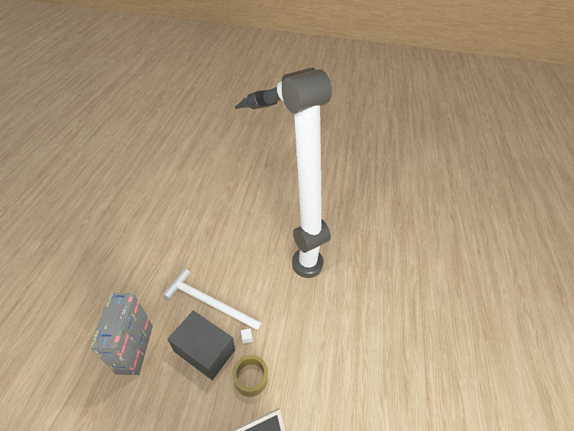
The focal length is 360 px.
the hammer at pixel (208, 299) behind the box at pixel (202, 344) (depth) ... 165 millimeters
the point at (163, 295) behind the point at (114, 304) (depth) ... 228 millimeters
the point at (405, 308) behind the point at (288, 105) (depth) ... 311 millimeters
